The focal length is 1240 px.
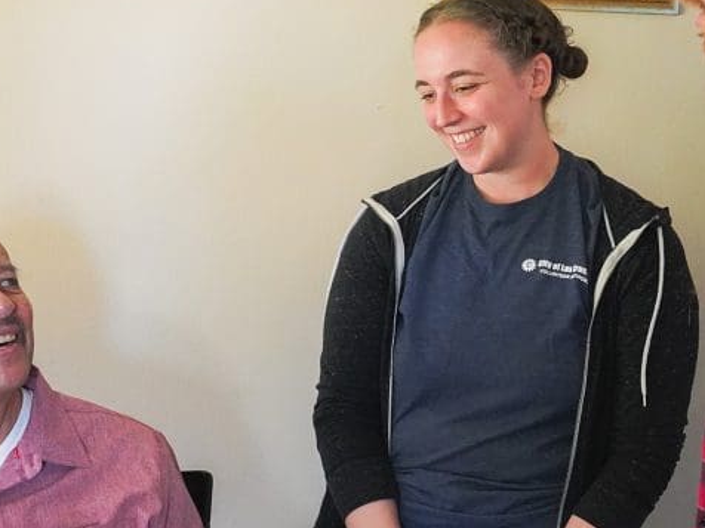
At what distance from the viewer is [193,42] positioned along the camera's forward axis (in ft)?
6.77

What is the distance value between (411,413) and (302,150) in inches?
23.8

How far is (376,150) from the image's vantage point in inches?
82.8

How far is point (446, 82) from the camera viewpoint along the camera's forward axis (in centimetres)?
164

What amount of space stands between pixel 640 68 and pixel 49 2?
977 millimetres

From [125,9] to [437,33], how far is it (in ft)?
2.09

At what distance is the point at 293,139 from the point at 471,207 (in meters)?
0.49

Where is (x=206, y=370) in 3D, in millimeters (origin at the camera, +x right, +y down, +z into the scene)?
(-247, 182, 2123)

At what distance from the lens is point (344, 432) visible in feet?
5.50

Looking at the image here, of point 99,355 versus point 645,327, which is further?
point 99,355

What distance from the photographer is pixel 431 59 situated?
164cm

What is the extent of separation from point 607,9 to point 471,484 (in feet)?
2.97

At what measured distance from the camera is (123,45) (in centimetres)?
206

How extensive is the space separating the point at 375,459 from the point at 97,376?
0.65 meters

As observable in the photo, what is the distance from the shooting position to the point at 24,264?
2.09m

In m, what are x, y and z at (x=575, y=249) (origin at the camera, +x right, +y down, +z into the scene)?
(0.29, -0.02, 1.62)

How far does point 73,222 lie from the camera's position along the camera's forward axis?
6.84 ft

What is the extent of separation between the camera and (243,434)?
214 cm

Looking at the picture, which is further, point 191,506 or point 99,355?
point 99,355

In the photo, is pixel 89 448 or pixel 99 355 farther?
pixel 99 355

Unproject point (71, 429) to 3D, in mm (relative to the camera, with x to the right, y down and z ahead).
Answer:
(-354, 210, 1584)
